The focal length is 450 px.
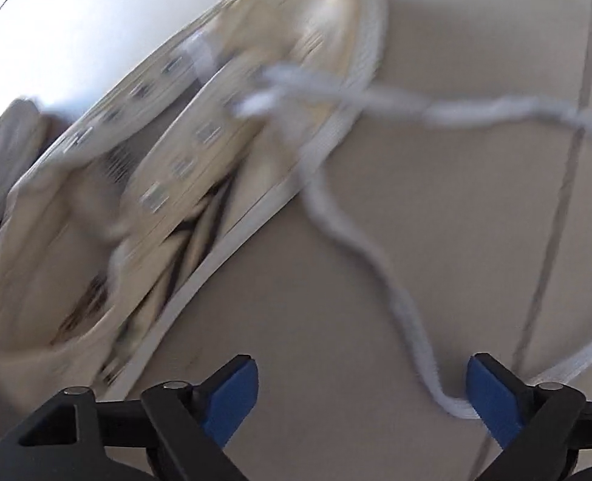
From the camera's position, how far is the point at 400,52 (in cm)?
21.9

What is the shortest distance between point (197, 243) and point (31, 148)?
0.576ft

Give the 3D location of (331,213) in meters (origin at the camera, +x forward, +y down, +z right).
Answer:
(0.197, -0.012, 0.015)

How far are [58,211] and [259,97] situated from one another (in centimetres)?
10.7

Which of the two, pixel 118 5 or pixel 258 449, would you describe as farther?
pixel 118 5

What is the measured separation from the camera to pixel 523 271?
0.573ft

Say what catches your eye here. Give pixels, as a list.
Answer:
- lace (446, 398)

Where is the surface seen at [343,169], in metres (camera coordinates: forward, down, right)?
(0.206, -0.033, 0.022)

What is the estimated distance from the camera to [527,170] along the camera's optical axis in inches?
7.35

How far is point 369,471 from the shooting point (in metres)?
0.160

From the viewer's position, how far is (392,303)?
0.179 metres

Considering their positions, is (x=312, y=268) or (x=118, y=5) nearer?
(x=312, y=268)

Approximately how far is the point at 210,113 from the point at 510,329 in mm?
157

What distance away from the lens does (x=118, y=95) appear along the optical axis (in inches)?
7.66

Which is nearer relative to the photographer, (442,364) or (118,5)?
(442,364)

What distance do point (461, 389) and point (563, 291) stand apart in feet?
0.208

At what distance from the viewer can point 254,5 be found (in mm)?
205

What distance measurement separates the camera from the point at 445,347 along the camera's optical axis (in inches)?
6.69
